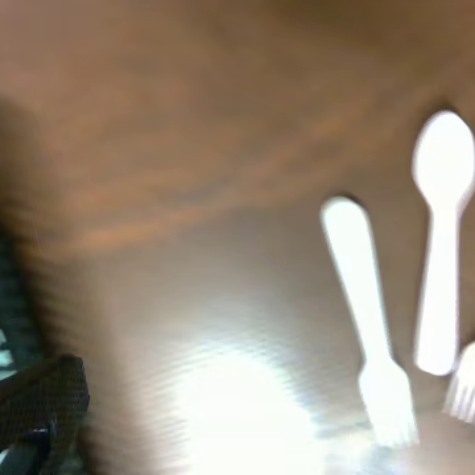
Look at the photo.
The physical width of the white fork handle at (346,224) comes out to 0.024 m.
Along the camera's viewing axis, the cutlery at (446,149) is 0.257 m out.
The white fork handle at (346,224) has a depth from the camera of 0.269 m.
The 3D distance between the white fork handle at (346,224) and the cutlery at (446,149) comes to 0.075 m.
